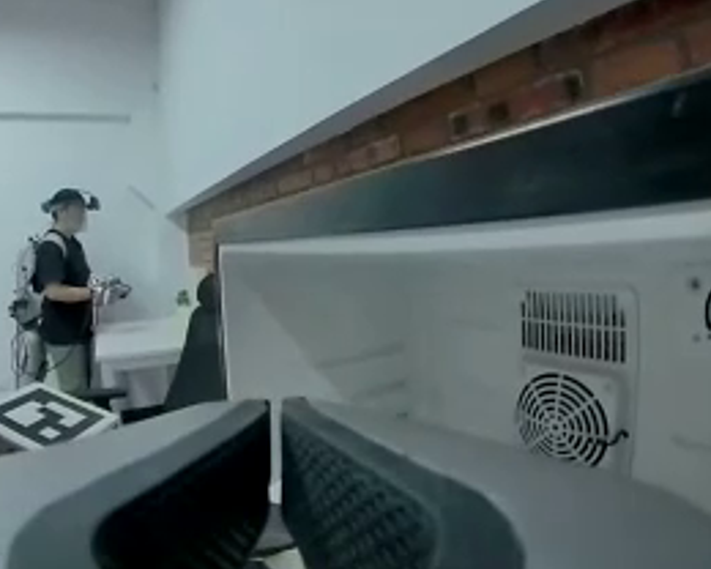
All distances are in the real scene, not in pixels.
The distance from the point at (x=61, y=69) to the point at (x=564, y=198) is 3129 millimeters.
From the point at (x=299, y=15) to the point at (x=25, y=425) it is 863 millimeters.
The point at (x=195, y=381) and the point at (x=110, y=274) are 1466 millimeters apart.
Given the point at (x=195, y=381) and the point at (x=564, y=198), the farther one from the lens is the point at (x=195, y=381).
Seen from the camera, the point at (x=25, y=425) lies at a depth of 184 millimeters.
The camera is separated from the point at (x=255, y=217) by 253 millimeters.
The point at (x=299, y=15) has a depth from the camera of 746 millimeters.
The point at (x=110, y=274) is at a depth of 2430 millimeters.
